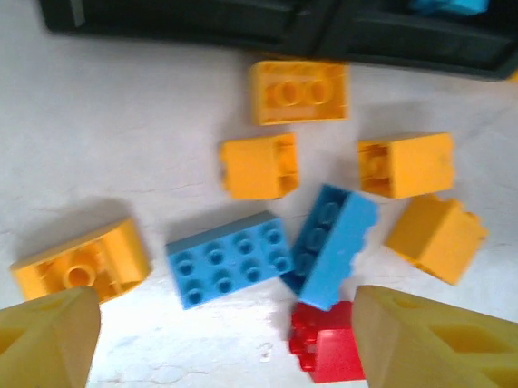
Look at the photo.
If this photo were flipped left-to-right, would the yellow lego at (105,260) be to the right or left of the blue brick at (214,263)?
right
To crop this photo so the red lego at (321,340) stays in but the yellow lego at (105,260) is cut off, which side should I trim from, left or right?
left
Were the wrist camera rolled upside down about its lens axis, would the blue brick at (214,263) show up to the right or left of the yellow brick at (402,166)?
right
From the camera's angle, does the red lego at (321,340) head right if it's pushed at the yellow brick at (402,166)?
yes
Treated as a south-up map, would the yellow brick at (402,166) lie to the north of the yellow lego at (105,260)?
no
